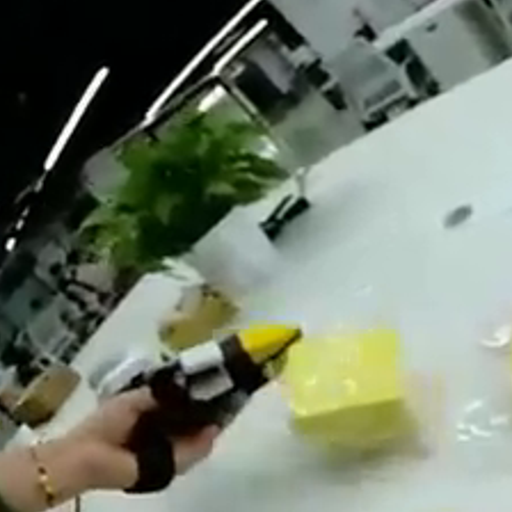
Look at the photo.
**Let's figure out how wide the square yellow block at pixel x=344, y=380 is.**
8.6 centimetres

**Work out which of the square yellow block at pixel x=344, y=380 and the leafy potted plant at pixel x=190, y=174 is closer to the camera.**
the square yellow block

